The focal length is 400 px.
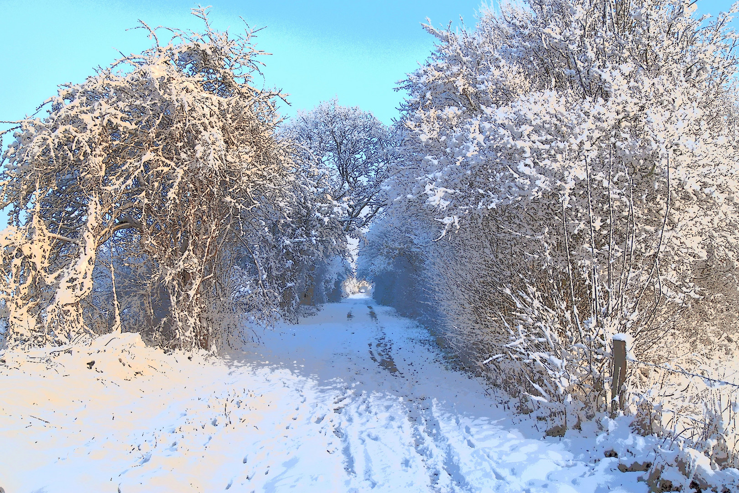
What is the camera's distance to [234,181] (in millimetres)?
11727

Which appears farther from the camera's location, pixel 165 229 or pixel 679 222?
pixel 165 229

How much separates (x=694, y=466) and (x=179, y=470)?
526 cm

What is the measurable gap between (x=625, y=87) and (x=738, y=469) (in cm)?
666

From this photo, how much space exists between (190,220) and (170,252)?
971 mm

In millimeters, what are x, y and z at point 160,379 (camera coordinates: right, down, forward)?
(-4405, 2807, 8547)

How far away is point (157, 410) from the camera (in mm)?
6902

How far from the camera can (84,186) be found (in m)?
9.13

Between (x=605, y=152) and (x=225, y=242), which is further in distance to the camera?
(x=225, y=242)

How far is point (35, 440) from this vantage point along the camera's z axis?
16.1 feet

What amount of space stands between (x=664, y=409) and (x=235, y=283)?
12.9 m

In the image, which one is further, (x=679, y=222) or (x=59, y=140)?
(x=59, y=140)

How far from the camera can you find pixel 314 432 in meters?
6.36

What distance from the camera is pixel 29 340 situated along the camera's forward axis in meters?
8.09

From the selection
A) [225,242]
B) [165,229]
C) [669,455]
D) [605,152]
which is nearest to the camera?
[669,455]

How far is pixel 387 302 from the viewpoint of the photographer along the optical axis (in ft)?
127

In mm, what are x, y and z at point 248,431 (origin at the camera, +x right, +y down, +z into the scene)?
(-1865, 2848, 6234)

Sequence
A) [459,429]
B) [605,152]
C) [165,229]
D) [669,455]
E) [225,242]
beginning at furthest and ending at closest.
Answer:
1. [225,242]
2. [165,229]
3. [605,152]
4. [459,429]
5. [669,455]

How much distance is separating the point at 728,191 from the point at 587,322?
14.3 feet

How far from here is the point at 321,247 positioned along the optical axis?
72.1 feet

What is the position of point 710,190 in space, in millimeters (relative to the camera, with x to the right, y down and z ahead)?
(5642, -923, 6691)

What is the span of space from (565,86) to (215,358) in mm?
11936

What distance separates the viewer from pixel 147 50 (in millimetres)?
9727
